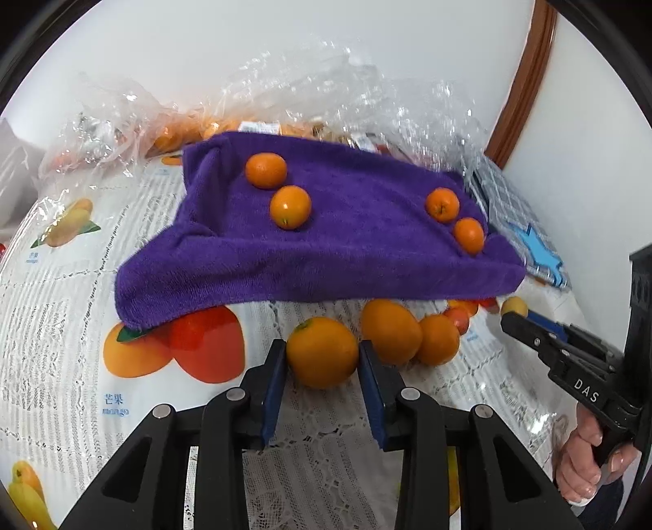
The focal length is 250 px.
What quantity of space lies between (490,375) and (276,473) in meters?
0.164

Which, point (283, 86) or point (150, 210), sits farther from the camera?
point (283, 86)

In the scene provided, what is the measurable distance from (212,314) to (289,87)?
0.360m

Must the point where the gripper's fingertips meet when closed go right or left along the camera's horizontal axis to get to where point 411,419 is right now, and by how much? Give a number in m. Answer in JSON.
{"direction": "right", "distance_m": 0.029}

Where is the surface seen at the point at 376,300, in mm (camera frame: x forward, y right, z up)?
(146, 32, -10)

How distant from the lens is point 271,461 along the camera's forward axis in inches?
3.57

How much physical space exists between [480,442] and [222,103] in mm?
419

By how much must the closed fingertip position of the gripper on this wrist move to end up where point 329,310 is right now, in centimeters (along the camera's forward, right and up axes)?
(2.7, 0.5, 1.7)

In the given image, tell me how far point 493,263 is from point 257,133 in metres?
0.283

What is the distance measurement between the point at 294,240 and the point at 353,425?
133 millimetres

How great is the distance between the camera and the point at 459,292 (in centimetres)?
19.0

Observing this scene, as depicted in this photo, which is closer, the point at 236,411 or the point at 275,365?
the point at 236,411

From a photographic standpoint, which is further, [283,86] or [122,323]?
[283,86]

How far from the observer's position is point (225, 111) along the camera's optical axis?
275mm

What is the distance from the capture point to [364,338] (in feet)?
0.440

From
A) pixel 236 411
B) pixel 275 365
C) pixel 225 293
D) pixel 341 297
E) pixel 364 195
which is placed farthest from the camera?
pixel 364 195

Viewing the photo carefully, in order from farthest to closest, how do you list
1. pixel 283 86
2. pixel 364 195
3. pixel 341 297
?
pixel 283 86, pixel 364 195, pixel 341 297

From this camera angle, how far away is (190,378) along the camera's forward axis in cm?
10.5

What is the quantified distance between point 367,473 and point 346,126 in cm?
40.5

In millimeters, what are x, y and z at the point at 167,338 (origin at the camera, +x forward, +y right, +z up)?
(114, -83, -30)

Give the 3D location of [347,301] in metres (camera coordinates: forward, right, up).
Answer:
(0.166, 0.017, -0.012)

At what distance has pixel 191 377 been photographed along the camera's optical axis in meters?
0.105

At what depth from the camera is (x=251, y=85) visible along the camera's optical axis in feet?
0.906

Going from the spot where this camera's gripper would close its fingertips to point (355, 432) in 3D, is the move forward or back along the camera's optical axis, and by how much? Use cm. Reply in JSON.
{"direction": "back", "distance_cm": 2.1}

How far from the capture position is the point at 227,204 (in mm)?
194

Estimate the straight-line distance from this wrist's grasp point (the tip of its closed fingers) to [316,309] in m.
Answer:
0.032

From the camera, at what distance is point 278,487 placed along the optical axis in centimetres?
8.3
